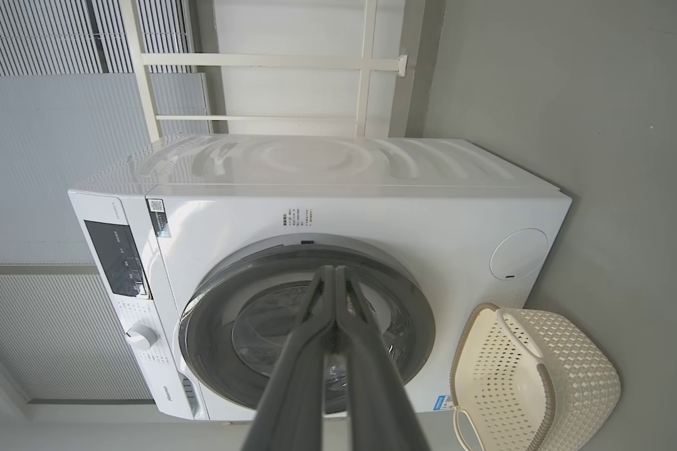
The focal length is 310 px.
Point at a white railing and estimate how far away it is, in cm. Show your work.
Location: (366, 63)
Edge pixels: (134, 70), (405, 70)
Span in pixels = 405 - 134 = 271 px
True span ≈ 89.4 cm
Distance = focal length × true span / span in pixels = 310 × 89.4 / 271 = 102.3 cm
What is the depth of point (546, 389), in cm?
37.5
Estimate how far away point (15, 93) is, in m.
1.081
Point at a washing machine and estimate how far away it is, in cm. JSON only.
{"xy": [224, 212], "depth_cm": 45.5}
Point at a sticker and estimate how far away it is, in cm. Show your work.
Location: (154, 202)
Edge pixels: (154, 199), (163, 237)
Span in pixels = √((163 - 154)² + (237 - 199)²) = 39 px
True span ≈ 6.0 cm
Distance = focal length × true span / span in pixels = 310 × 6.0 / 39 = 47.7 cm
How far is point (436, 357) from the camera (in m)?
0.641
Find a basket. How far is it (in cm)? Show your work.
Location: (519, 401)
Edge pixels: (450, 377), (618, 377)
Span in pixels = 618 - 450 = 168 px
True span ≈ 29.9 cm
Distance = focal length × true span / span in pixels = 310 × 29.9 / 168 = 55.2 cm
